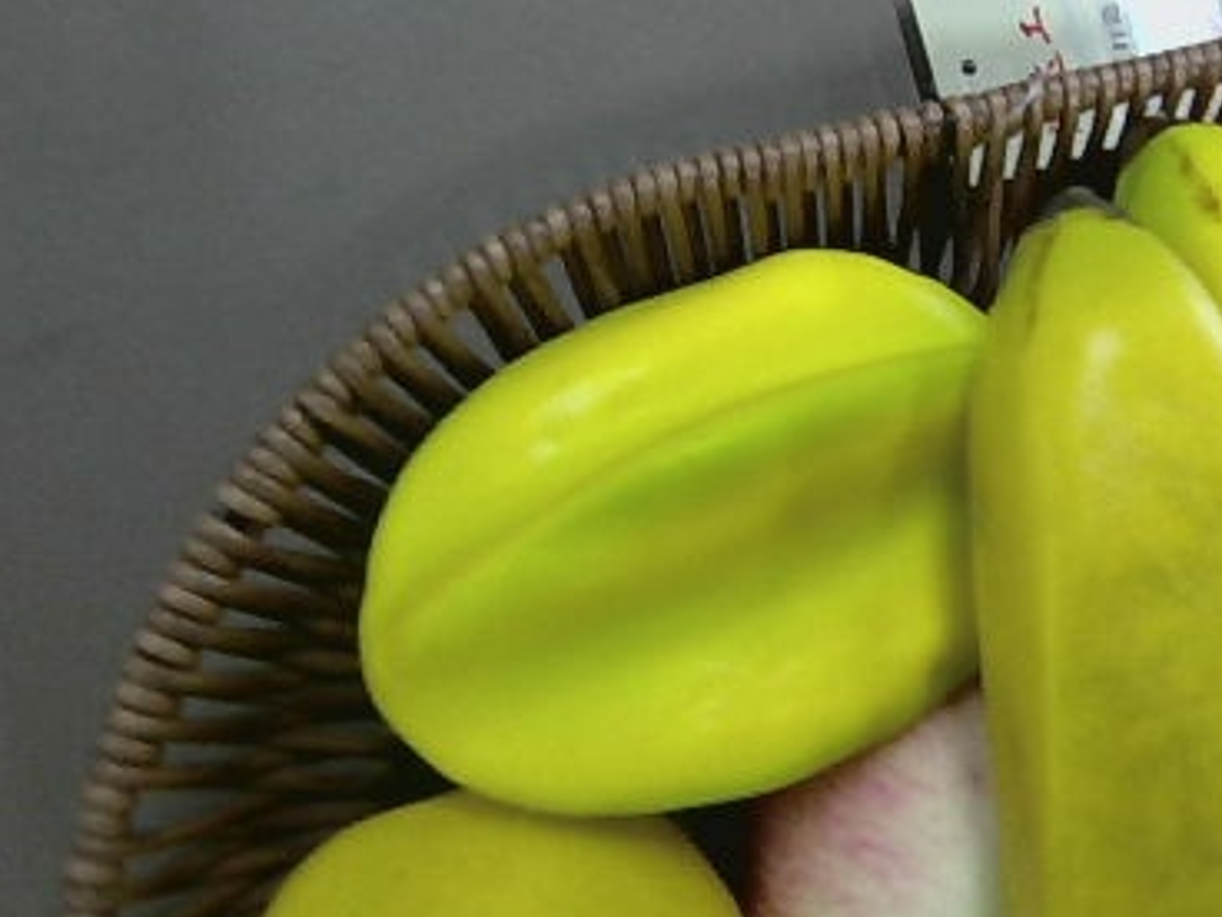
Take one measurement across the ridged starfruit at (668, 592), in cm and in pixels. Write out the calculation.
Real size ≈ 7.2 cm
Opposite edges: (661, 810), (678, 289)
Size in the image = sqrt((678 - 661)^2 + (810 - 289)^2) = 521 px
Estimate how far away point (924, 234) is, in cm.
24.9
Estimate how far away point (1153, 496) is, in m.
0.173
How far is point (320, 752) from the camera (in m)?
0.230
